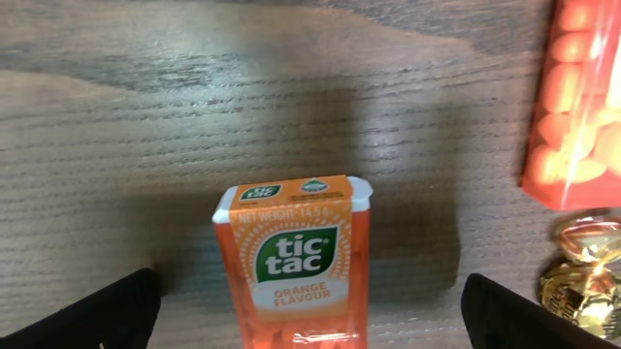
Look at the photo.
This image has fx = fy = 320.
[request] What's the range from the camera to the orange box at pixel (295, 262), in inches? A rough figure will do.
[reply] 3
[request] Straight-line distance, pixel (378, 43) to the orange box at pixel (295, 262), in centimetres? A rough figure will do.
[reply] 6
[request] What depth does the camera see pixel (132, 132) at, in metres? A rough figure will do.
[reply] 0.08
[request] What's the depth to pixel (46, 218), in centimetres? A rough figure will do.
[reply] 9
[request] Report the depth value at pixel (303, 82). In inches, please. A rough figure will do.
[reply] 3
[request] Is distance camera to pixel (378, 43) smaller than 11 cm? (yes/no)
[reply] Yes
